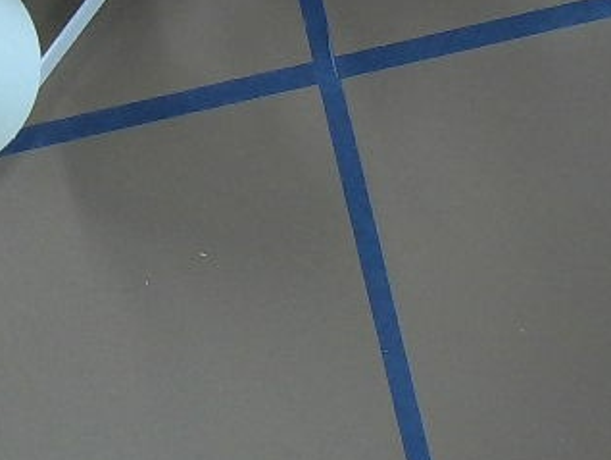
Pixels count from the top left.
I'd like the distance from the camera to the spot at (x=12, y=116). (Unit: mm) It's 292 millimetres away.
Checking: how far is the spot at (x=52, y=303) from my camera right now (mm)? The depth is 369 millimetres.
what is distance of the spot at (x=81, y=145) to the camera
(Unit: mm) Approximately 363 millimetres.
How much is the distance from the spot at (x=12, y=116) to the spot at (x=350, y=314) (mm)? The distance is about 147 millimetres.
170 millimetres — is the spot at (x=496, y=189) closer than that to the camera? No
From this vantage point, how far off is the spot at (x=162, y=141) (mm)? Looks like 359 millimetres.
